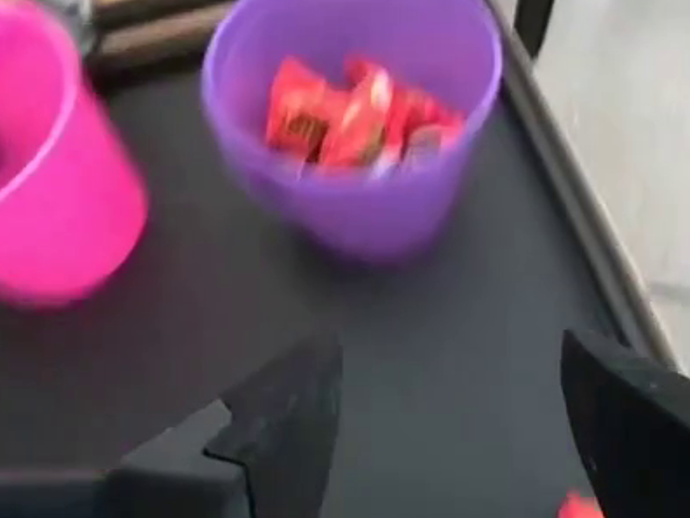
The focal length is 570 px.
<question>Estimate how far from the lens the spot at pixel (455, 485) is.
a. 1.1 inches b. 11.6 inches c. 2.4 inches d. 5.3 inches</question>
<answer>b</answer>
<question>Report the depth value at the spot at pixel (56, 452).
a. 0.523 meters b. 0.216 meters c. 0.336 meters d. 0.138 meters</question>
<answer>c</answer>
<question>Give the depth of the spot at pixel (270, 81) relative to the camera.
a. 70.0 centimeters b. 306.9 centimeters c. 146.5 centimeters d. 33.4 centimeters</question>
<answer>d</answer>
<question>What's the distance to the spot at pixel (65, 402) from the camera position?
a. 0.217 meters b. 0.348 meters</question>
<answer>b</answer>
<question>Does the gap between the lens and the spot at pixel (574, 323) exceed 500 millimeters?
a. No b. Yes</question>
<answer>a</answer>
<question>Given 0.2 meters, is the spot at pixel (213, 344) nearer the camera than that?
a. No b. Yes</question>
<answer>a</answer>
